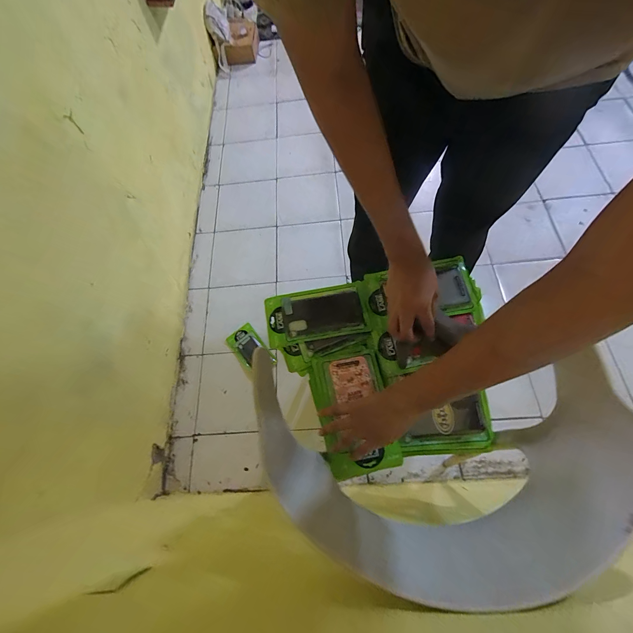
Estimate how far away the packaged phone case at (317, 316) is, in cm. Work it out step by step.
Opposite edges: (266, 325), (363, 308)
Actual size ≈ 20.6 cm
Apparent size = √((363 - 266)² + (325 - 308)²) = 98 px
Focal length ≈ 290 px
Distance from the camera = focal length · actual size / apparent size = 290 · 20.6 / 98 = 61.0 cm
